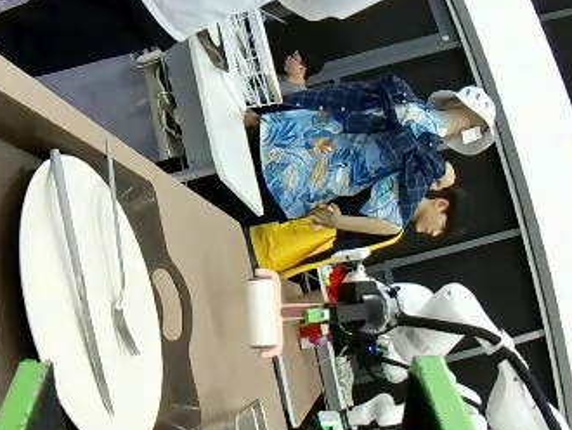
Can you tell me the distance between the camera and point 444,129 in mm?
2157

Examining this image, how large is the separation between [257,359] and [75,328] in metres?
0.797

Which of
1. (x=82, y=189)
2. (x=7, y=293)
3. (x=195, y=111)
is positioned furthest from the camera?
(x=195, y=111)

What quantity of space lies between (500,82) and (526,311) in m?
1.745

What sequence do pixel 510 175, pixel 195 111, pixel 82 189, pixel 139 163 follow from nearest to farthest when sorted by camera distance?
1. pixel 82 189
2. pixel 139 163
3. pixel 195 111
4. pixel 510 175

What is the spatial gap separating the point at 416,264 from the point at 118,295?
441.0 centimetres

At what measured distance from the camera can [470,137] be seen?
2173 millimetres

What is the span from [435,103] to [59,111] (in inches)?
71.29

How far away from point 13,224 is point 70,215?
0.208 feet

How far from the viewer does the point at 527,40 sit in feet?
14.744

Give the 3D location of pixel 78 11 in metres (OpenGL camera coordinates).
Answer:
(-0.410, 0.409, -1.169)

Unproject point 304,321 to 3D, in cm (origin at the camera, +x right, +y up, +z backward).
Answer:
(8.6, -48.3, -283.8)

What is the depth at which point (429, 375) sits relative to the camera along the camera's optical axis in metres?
0.132

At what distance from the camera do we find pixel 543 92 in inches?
174.61

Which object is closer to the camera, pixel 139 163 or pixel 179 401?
pixel 179 401

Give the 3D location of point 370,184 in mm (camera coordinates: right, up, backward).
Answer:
(288, 102, -2137)

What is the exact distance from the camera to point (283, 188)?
222.9 cm

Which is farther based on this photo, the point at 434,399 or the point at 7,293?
the point at 7,293

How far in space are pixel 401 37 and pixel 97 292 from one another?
4.908 meters

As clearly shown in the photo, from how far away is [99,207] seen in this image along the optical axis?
55.7cm

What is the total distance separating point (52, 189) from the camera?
18.74 inches

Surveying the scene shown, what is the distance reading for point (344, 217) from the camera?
210.8 cm

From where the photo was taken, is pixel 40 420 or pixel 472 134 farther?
pixel 472 134
